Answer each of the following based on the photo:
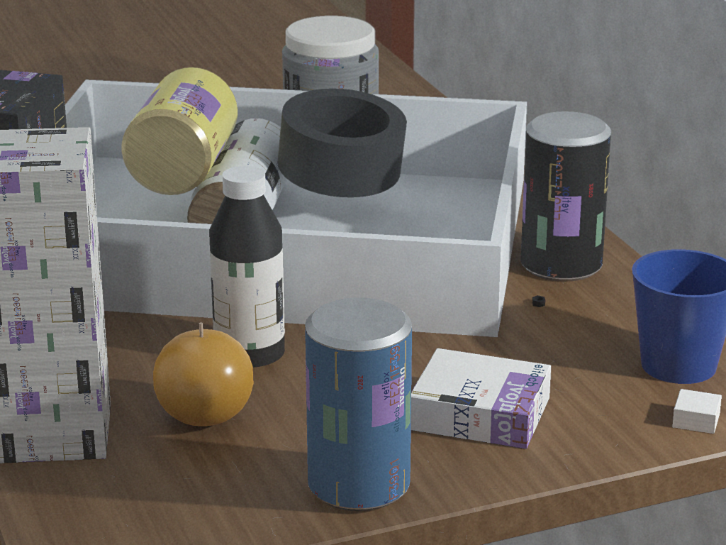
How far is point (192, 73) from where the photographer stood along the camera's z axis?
150.0 cm

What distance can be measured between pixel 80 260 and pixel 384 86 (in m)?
0.753

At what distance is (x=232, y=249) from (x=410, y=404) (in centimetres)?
20.7

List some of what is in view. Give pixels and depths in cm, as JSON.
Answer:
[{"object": "can", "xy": [565, 195], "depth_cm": 138.6}]

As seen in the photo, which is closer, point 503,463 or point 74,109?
point 503,463

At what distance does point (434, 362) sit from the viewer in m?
1.248

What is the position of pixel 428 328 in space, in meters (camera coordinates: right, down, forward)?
(0.049, 0.042, 1.345)

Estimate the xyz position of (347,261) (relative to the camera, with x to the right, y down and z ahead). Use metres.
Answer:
(-0.012, -0.008, 1.331)

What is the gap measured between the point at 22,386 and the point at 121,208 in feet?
1.336

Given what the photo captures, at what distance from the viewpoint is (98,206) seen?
1.548 metres

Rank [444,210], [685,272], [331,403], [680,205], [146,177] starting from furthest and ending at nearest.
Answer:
[680,205] > [444,210] > [146,177] > [685,272] > [331,403]

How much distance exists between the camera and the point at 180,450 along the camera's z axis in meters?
1.197

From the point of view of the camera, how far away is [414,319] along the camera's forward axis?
134.4 cm

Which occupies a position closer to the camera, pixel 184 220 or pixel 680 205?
pixel 184 220

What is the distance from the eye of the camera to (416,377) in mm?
1285

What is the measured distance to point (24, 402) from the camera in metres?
1.163

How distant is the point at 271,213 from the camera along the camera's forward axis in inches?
49.97

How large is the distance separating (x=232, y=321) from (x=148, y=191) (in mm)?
326
